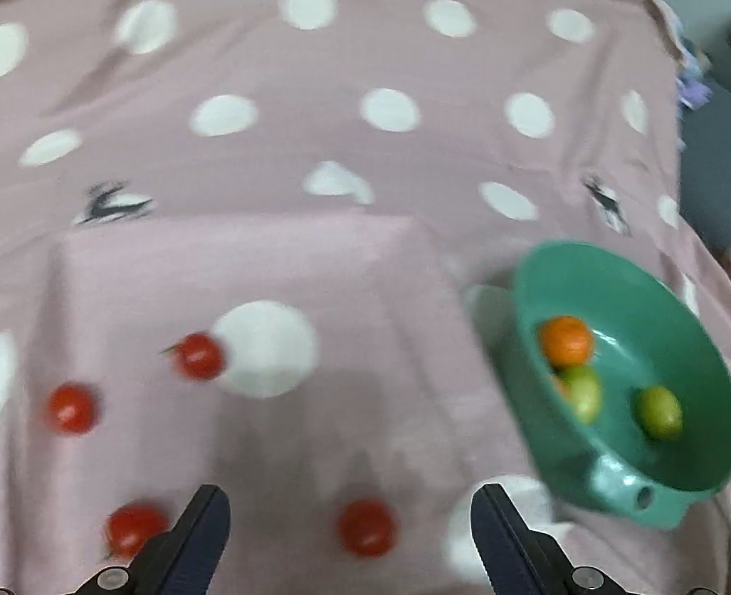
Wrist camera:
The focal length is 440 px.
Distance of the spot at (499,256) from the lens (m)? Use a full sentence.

Looking through the camera, the spot at (499,256) is about 0.390 meters away.

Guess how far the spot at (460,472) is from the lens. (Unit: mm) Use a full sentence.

The depth of the spot at (460,472) is 220 millimeters.

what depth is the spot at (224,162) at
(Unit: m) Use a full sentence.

Measured from the camera, the spot at (224,162) is 0.396 meters away.

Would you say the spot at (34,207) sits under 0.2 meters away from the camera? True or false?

False.

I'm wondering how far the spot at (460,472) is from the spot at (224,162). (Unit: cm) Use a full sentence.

The vector from the spot at (224,162) to the spot at (460,472) has a length of 34.3 centimeters.

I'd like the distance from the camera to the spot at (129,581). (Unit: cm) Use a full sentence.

The spot at (129,581) lies at roughly 6.1 centimeters from the camera.

